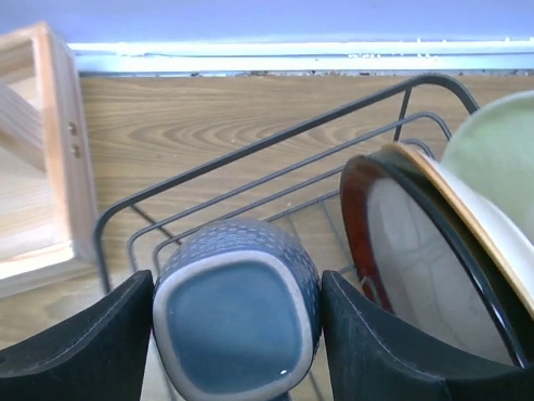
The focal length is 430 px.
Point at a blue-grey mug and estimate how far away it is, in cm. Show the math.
Pixel: (236, 314)
Endpoints: (153, 331), (315, 349)
Span in the image = √((315 − 153)² + (349 − 331)²) = 163 px
True span ≈ 4.7 cm
Distance from the camera = focal length × true span / span in the image = 430 × 4.7 / 163 = 12.4 cm
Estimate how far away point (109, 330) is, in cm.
9.7
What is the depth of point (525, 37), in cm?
38.4
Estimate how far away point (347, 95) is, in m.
0.391
